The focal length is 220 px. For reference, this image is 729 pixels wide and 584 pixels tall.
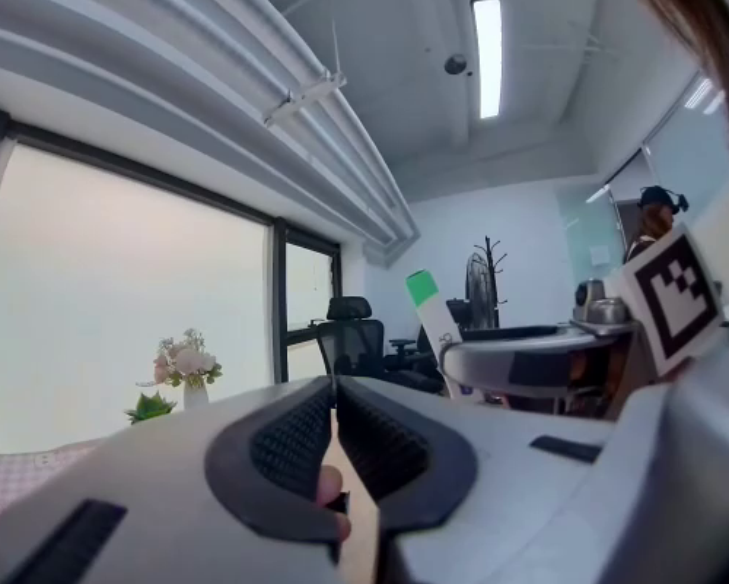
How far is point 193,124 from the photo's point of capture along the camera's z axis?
0.61 m

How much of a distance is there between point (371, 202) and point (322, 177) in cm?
56.8

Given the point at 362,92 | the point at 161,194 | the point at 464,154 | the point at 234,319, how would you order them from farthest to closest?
the point at 464,154, the point at 362,92, the point at 234,319, the point at 161,194

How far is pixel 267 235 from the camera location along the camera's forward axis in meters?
1.50

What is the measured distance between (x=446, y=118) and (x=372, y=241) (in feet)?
6.39

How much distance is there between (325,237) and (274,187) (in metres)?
1.00

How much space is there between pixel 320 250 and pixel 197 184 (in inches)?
49.66

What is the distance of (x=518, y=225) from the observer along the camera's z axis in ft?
8.60

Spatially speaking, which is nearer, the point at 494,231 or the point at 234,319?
the point at 234,319

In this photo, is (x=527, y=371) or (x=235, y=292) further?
(x=235, y=292)

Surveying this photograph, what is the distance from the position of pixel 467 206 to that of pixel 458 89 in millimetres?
1509

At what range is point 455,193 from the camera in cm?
292.3

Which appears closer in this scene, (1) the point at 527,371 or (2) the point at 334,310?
(1) the point at 527,371

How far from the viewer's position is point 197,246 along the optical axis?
99.3cm

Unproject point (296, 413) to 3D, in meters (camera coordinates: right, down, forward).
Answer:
(-0.024, 0.047, 0.076)

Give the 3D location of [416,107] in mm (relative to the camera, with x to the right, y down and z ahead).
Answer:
(707, -2213, 2150)

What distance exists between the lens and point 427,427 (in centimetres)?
6.3

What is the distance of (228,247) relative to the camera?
3.896ft

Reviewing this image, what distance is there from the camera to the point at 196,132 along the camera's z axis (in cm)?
63.0

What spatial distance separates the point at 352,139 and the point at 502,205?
2.59 meters

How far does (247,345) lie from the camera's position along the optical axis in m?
1.30

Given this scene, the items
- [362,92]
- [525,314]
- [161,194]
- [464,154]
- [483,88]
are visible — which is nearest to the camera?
[161,194]

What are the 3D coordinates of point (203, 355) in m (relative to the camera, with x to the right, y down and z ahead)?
(-0.410, 0.176, 0.475)
